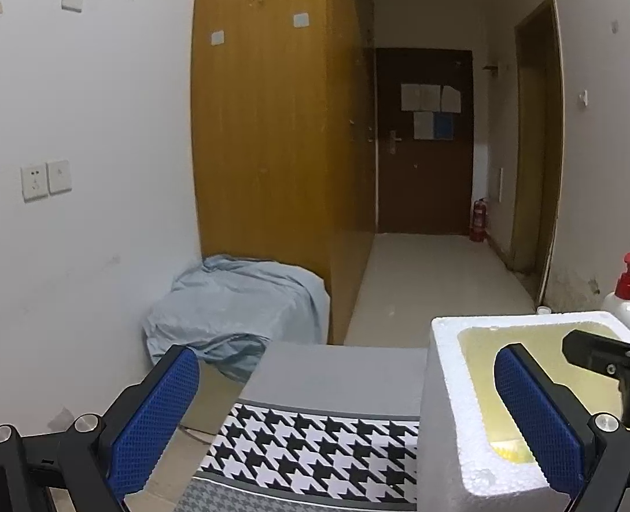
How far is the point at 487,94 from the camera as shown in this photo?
3.179 metres

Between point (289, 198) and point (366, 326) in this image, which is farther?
point (366, 326)

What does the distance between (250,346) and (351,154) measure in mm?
1309

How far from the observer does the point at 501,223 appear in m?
2.955

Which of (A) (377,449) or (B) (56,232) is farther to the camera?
(B) (56,232)

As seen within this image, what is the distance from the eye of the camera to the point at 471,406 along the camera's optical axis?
6.95 inches

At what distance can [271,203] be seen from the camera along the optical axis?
4.675 ft

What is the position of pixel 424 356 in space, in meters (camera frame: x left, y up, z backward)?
(-0.159, -0.150, -0.493)

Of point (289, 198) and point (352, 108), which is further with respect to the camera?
point (352, 108)

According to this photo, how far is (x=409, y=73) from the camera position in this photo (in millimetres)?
3326

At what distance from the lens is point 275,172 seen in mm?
1377

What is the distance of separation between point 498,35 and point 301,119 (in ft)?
8.692

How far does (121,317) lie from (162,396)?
1146mm

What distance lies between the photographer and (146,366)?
1.165 meters

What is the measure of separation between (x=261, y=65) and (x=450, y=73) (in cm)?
281.6

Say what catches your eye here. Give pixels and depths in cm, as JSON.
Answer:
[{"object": "houndstooth cloth", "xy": [320, 448], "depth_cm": 34.5}]

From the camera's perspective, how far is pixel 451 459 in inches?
6.18

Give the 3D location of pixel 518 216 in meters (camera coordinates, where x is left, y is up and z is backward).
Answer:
(-1.628, 0.312, -2.518)
